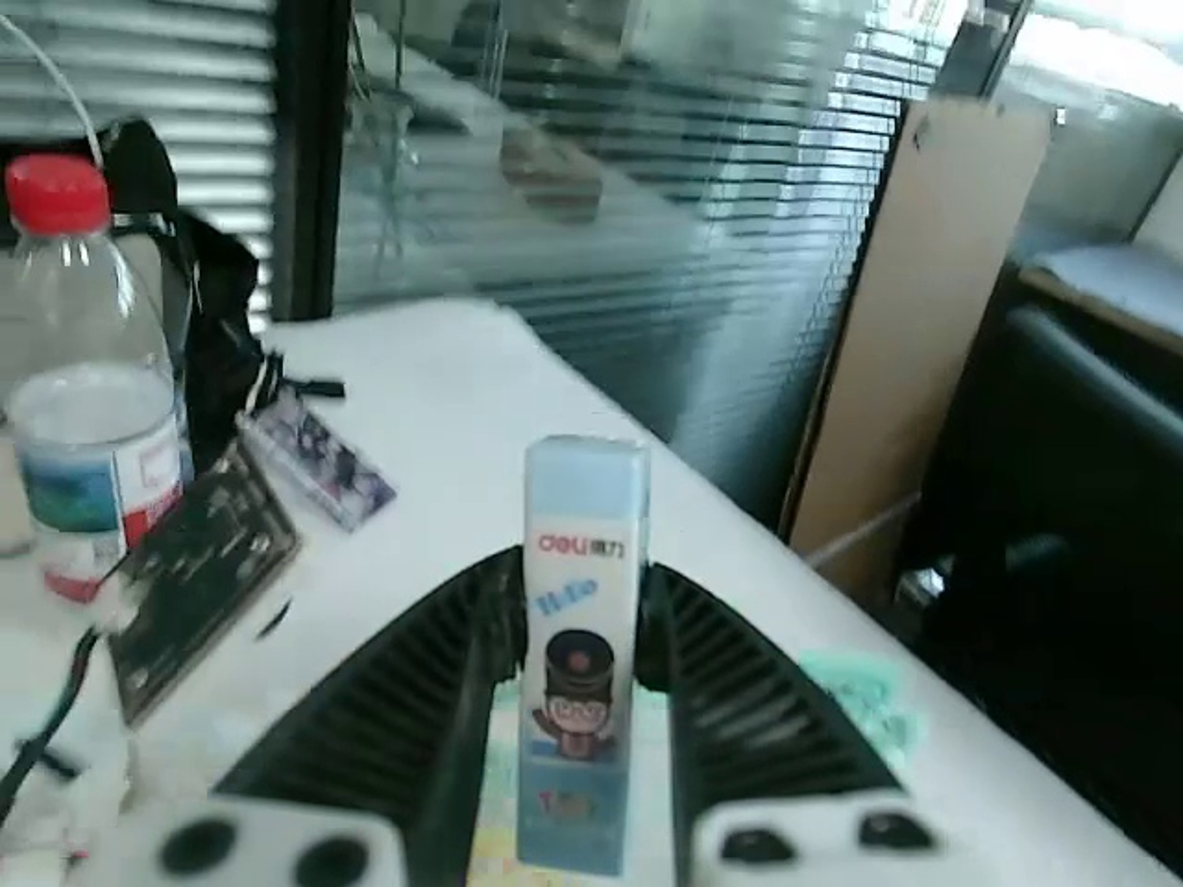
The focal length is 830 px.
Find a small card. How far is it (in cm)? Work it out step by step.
Position in the image: (315, 462)
Edge pixels: (261, 410), (370, 516)
Size in the image = √((370 − 261)² + (516 − 410)²) = 152 px
Physical size ≈ 9.4 cm
Distance = focal length × physical size ÷ size in the image = 830 × 9.4 ÷ 152 = 51.3 cm
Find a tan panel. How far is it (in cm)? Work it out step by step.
Position in the image: (936, 315)
Edge pixels: (850, 530), (984, 102)
Size in the image = √((984 − 850)² + (530 − 102)²) = 448 px
Physical size ≈ 63.6 cm
Distance = focal length × physical size ÷ size in the image = 830 × 63.6 ÷ 448 = 117.8 cm
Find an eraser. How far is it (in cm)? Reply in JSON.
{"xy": [583, 499], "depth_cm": 12.5}
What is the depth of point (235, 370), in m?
0.48
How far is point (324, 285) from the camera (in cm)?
69.3
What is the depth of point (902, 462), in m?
1.36
